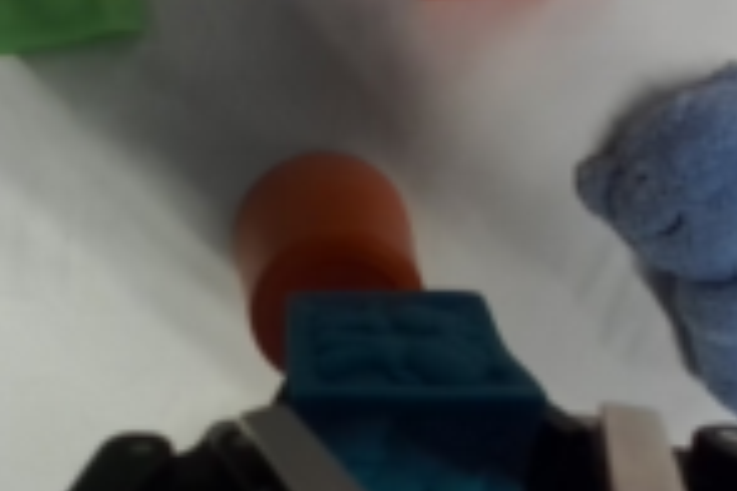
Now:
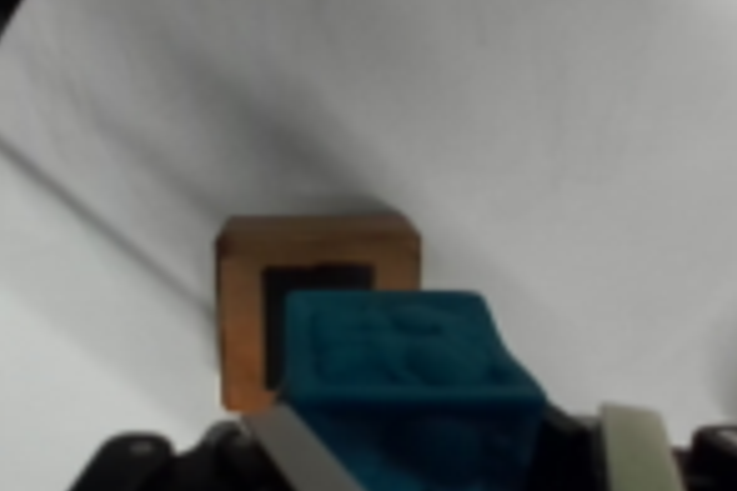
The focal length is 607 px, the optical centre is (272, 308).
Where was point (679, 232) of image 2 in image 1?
[112, 351]
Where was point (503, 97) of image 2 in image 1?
out of view
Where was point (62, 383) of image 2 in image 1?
out of view
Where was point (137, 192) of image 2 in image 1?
out of view
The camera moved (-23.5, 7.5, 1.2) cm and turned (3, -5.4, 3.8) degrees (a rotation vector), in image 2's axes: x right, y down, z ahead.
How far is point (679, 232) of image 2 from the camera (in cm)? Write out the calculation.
In image 1: (112, 351)
Lens distortion: small
With the camera's turn undone = (112, 351) rotated by (-3, 5.4, -3.8) degrees = (175, 390)
Disparity in x = 175 - 679 = -504 px
Pixels from centre = 175 - 272 = -97 px
Depth = (focal length · move right - pixels from centre · move ahead) / disparity = (607 · (-23.5) - (-97) · 1.2) / (-504) = (-14264.5 - (-116.4)) / (-504) = -14148.1 / (-504) = 28.1 cm
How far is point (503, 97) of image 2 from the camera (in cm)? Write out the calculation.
In image 1: out of view, so can't triangulate
Depth ≈ 26.7 cm
